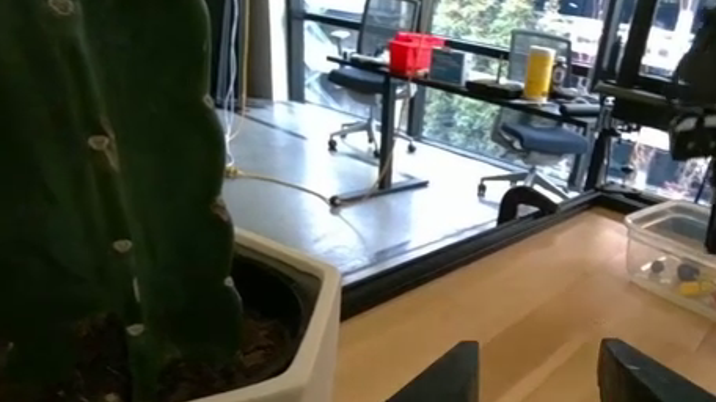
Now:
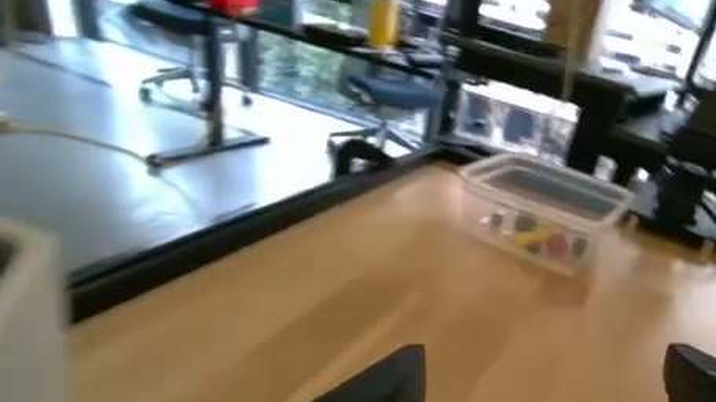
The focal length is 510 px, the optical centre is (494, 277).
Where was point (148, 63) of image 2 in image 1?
[336, 119]
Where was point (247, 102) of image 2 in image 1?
[411, 150]
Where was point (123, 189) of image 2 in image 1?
[310, 225]
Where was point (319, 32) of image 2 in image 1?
[481, 87]
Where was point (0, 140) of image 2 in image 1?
[230, 185]
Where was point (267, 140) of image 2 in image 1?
[427, 183]
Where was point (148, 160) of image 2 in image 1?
[330, 201]
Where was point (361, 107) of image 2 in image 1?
[512, 153]
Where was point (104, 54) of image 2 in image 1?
[304, 113]
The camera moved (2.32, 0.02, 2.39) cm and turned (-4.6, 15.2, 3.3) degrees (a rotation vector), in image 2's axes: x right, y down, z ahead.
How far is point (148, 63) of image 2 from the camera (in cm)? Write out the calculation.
Same point in image 1: (336, 119)
Lens distortion: small
Without the rotation = (336, 119) rotated by (4.6, -15.2, -3.3) degrees = (150, 63)
Parallax in x = 150 - 148 = 2 px, too small to triangulate
Depth: about 403.8 cm
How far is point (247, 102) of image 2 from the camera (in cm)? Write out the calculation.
Same point in image 1: (411, 150)
Lens distortion: small
Without the rotation = (411, 150) rotated by (4.6, -15.2, -3.3) degrees = (248, 102)
Parallax in x = 248 - 247 = 1 px, too small to triangulate
Depth: about 348.6 cm
